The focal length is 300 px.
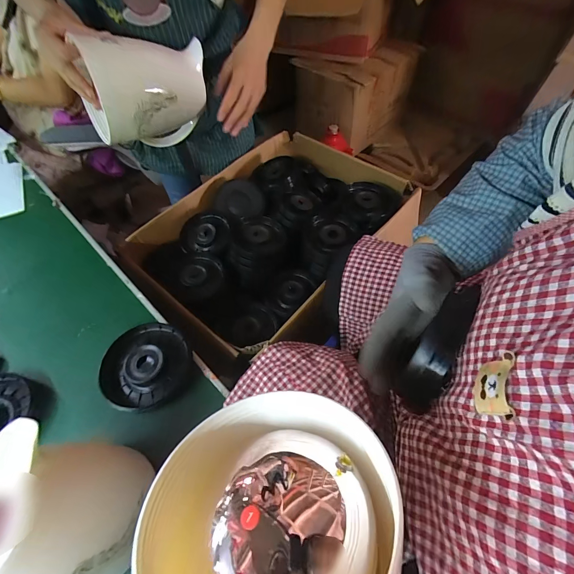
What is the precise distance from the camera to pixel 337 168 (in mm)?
939

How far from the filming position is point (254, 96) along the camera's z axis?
1.961ft

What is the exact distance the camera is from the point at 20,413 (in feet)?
1.482

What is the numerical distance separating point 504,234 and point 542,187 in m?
0.058

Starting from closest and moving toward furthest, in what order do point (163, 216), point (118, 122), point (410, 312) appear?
point (410, 312) < point (118, 122) < point (163, 216)

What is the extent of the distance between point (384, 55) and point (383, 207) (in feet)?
5.866

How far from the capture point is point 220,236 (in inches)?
31.05

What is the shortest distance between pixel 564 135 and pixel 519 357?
0.237 m

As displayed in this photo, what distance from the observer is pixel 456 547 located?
20.2cm

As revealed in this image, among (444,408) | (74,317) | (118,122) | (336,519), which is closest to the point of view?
(336,519)

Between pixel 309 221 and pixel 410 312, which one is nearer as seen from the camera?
pixel 410 312

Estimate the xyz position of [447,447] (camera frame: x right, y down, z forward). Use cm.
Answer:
(13.0, 13.0, 24.1)

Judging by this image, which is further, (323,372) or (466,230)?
(323,372)

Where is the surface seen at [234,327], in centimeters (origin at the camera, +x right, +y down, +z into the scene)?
(-12.1, 9.2, 67.6)

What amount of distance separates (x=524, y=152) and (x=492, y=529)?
0.350m

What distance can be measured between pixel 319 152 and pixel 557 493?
0.966 metres

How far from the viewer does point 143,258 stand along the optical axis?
701 millimetres

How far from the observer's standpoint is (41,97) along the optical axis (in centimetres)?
88.2

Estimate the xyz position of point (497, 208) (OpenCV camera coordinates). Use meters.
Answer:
(0.229, -0.085, 0.322)

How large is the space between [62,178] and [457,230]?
4.229ft

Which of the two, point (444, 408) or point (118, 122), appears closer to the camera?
point (444, 408)

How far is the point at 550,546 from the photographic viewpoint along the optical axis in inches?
6.07

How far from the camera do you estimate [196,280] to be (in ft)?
2.254
